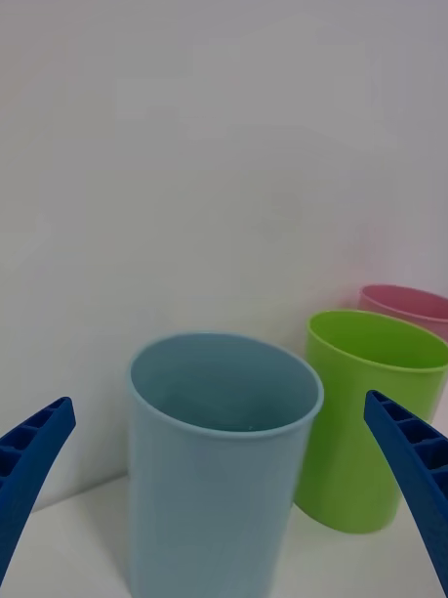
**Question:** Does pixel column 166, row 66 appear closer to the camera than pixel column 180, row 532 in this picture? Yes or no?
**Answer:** no

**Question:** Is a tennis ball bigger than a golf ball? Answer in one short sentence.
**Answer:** Yes, a tennis ball is bigger than a golf ball.

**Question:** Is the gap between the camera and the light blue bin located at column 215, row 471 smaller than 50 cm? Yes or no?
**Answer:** yes

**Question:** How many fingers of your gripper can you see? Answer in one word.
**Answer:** Two

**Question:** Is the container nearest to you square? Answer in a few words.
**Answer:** No, it's round.

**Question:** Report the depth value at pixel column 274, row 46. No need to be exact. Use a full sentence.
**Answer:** Pixel column 274, row 46 has a depth from the camera of 43 cm.

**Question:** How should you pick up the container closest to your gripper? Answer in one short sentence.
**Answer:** Line up your fingers on either side of it and squeeze gently so its thin wall doesn't bend.

